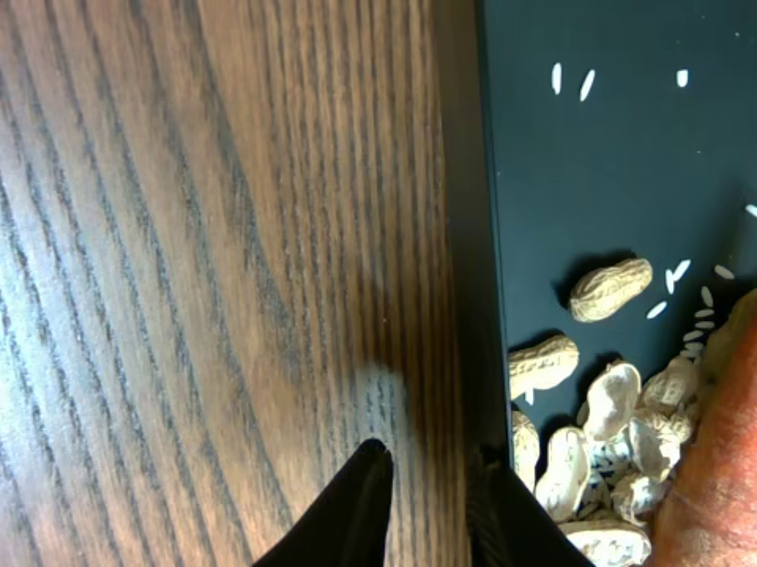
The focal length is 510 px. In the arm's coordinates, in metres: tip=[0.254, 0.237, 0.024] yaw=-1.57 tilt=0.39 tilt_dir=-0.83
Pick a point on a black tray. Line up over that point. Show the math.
Black tray: pixel (606, 178)
Spot straight below the gripper: (389, 396)
Error right in the image ≈ 0.054 m
Error up in the image ≈ 0.053 m
Image right, in the arm's axes = (cos(yaw), sin(yaw)) = (cos(-1.57), sin(-1.57)) = (0.001, -1.000)
Image up, in the arm's axes = (-sin(yaw), cos(yaw)) = (1.000, 0.001)
Move = error right × image right + error up × image up = 0.054 × (0.001, -1.000) + 0.053 × (1.000, 0.001) = (0.053, -0.054) m
Goal = tip + move = (0.254, 0.237) + (0.053, -0.054) = (0.307, 0.183) m
Length of the move = √(0.053² + (-0.054)²) = 0.076 m
Lined up before the move (within 0.02 m)? 0.076 ≥ 0.02, so no
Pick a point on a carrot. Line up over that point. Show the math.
Carrot: pixel (718, 512)
Spot straight below the gripper: (389, 396)
Error right in the image ≈ 0.076 m
Error up in the image ≈ -0.027 m
Image right, in the arm's axes = (cos(yaw), sin(yaw)) = (cos(-1.57), sin(-1.57)) = (0.001, -1.000)
Image up, in the arm's axes = (-sin(yaw), cos(yaw)) = (1.000, 0.001)
Move = error right × image right + error up × image up = 0.076 × (0.001, -1.000) + (-0.027) × (1.000, 0.001) = (-0.027, -0.076) m
Goal = tip + move = (0.254, 0.237) + (-0.027, -0.076) = (0.227, 0.161) m
Length of the move = √((-0.027)² + (-0.076)²) = 0.081 m
Lined up before the move (within 0.02 m)? 0.081 ≥ 0.02, so no
